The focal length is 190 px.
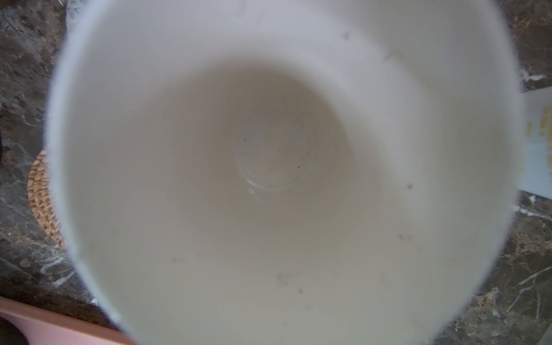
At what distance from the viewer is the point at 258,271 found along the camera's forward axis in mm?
67

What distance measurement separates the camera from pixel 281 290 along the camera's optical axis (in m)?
0.063

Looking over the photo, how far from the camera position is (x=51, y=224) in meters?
0.166

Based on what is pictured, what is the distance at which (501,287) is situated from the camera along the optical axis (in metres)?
0.219

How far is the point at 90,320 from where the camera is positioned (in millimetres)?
189

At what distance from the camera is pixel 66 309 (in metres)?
0.186

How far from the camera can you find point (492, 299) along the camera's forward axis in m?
0.221

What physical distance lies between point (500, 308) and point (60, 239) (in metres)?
0.467

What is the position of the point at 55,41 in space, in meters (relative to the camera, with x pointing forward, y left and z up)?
(0.149, 0.170, 0.093)

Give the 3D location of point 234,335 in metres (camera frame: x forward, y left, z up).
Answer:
(0.050, 0.011, -0.040)

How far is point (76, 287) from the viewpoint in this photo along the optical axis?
18.3 centimetres

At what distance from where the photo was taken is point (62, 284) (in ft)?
0.595

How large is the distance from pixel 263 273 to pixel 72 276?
0.742 ft

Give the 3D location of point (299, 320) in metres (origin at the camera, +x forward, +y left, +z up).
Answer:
(0.063, -0.008, -0.046)
